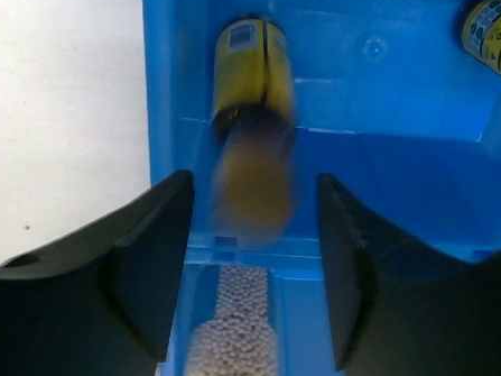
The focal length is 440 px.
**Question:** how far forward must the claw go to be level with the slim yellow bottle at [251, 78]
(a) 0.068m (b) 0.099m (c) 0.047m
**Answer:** (a) 0.068m

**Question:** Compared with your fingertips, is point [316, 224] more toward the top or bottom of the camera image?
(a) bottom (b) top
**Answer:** (a) bottom

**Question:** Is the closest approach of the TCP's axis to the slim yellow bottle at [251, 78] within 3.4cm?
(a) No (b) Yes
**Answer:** (b) Yes

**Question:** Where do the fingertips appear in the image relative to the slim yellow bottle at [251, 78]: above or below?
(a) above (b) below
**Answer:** (b) below

